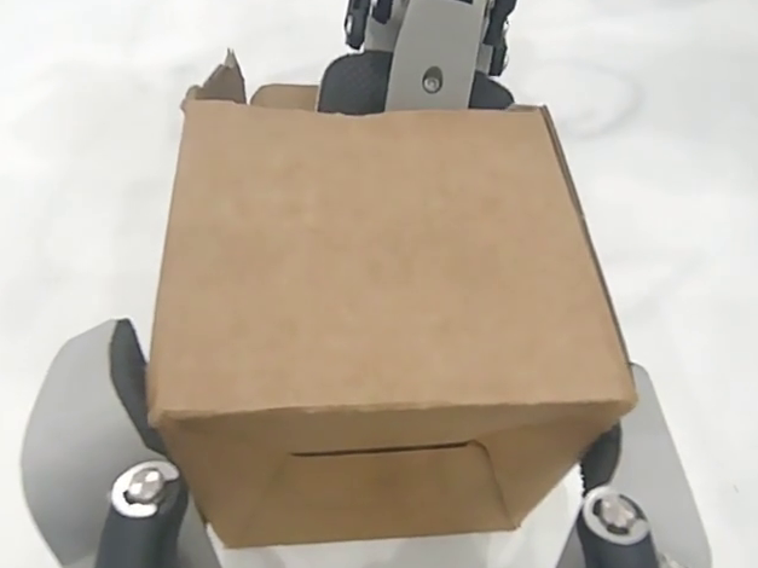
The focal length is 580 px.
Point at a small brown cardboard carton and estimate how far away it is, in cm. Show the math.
Location: (386, 332)
Endpoints: (159, 290), (625, 353)
Size in the image = sqrt((625 - 159)**2 + (353 - 290)**2) = 470 px
True size ~ 8.0 cm
Depth = focal length * true size / size in the image = 580 * 8.0 / 470 = 9.9 cm
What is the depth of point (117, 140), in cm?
23.7
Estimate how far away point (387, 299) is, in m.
0.099
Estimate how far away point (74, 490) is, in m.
0.086
